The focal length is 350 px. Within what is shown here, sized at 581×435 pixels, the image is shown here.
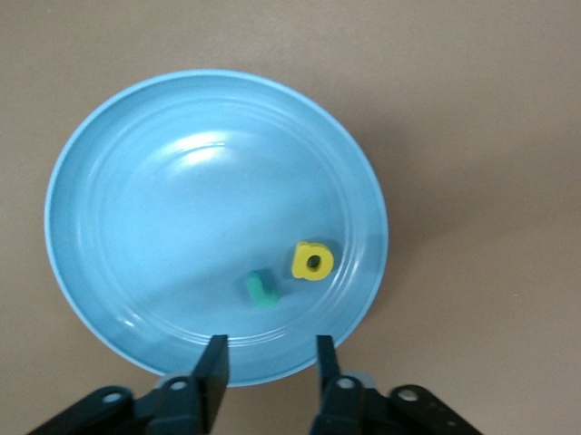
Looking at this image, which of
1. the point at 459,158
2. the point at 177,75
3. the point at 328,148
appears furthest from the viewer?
the point at 459,158

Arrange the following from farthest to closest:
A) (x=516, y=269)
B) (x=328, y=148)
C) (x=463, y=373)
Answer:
(x=463, y=373), (x=516, y=269), (x=328, y=148)

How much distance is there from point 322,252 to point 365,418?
12.5 cm

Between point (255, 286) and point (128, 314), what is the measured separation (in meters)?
0.084

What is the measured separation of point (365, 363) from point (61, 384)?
0.227m

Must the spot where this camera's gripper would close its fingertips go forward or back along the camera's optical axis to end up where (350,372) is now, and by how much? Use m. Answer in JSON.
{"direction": "back", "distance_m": 0.046}

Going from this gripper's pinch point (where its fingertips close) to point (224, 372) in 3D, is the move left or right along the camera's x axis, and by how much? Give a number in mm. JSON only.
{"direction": "left", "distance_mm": 20}

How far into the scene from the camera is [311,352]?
235mm

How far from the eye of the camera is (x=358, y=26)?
0.647 ft

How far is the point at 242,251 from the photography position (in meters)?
0.227

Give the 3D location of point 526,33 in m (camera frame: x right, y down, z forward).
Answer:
(0.135, -0.109, 0.203)

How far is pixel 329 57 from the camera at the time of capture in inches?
7.92

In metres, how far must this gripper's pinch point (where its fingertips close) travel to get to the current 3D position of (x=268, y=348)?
0.081

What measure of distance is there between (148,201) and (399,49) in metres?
0.174

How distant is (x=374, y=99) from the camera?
20.9 centimetres

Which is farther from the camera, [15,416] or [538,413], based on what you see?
[538,413]

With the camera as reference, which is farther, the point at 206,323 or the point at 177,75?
the point at 206,323

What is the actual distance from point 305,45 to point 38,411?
12.68 inches

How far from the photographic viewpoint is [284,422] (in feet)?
0.914

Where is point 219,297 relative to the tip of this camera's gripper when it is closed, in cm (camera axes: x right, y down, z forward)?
(-3.9, -1.1, 7.1)

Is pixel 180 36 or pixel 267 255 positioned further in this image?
pixel 267 255

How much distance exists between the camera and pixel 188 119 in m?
0.198

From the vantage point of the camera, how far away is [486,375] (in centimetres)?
27.4

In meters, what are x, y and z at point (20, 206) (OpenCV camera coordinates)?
(-0.171, -0.010, 0.218)

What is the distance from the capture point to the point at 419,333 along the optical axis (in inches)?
10.24

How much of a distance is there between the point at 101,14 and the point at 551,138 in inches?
10.90

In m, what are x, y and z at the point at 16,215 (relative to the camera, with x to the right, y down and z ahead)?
(-0.174, -0.004, 0.220)
